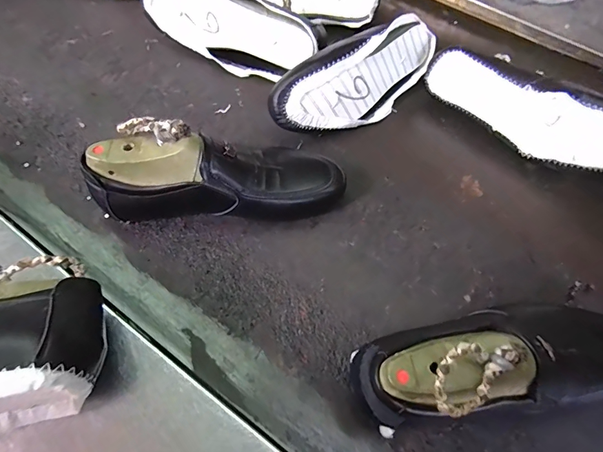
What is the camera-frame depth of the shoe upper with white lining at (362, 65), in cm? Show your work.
Edges: (269, 113), (436, 43)
Real size across the line of sight: about 23.9 cm
Size in pixels = sqrt((436 - 269)^2 + (113 - 43)^2) = 181 px
Focal length: about 380 px
Depth = focal length * real size / size in pixels = 380 * 23.9 / 181 = 50.2 cm
